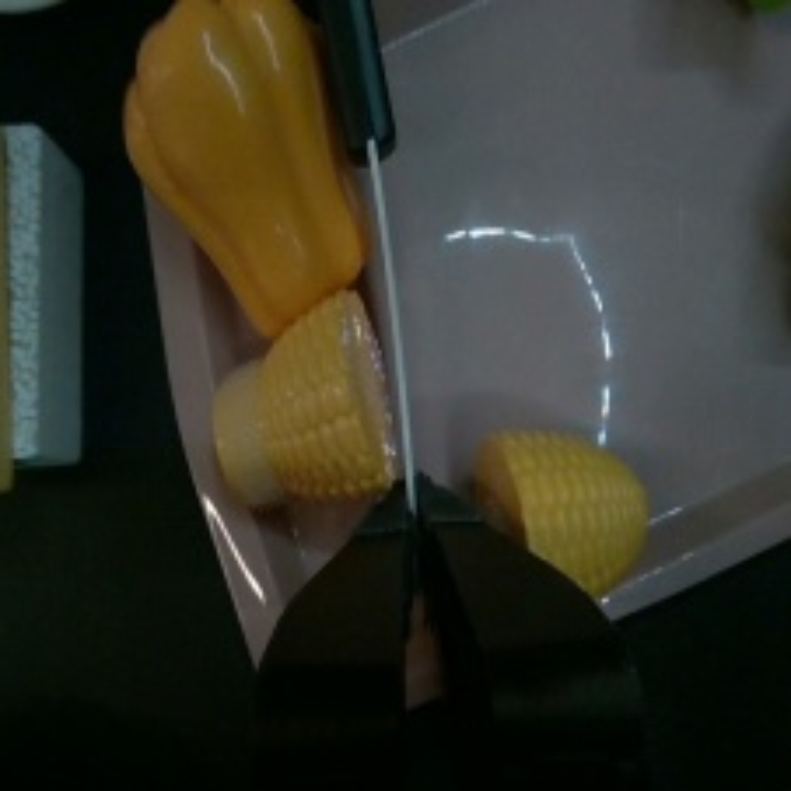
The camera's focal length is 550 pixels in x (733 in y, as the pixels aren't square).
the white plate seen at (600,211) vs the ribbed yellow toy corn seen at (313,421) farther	the white plate
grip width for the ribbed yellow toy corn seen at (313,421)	4.1 cm
